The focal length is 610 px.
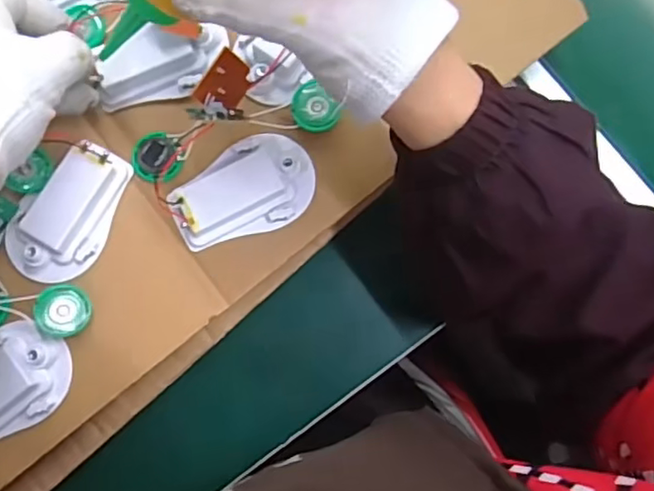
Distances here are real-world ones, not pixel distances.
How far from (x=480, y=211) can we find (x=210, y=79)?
0.156 metres

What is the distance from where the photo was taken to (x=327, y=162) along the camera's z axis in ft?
1.125

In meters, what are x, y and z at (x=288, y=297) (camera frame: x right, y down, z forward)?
(-0.023, 0.031, 0.364)

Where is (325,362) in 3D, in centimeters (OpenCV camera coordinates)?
(-0.1, 6.8, 36.0)

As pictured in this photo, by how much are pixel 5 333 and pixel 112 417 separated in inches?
2.99

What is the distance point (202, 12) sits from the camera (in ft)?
0.685

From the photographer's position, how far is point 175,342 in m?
0.324

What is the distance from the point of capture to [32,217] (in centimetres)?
31.8

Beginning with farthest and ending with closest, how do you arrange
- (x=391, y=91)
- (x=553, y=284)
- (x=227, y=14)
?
1. (x=553, y=284)
2. (x=391, y=91)
3. (x=227, y=14)

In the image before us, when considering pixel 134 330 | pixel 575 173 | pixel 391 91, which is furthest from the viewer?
pixel 134 330

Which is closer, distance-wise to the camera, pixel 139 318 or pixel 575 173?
pixel 575 173

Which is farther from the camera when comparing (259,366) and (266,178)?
(259,366)

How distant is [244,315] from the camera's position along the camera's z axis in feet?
1.185

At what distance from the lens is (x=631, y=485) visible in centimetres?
23.1

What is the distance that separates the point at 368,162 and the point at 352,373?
122 millimetres

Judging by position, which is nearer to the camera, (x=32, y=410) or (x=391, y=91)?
(x=391, y=91)

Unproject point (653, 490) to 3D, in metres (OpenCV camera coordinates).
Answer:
(0.116, 0.087, 0.225)

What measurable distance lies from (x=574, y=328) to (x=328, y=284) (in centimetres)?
13.5

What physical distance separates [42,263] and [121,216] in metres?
0.048

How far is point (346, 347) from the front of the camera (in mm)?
360

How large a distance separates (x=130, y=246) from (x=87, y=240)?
0.076 feet

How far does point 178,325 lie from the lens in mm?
326

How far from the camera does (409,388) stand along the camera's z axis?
0.516m
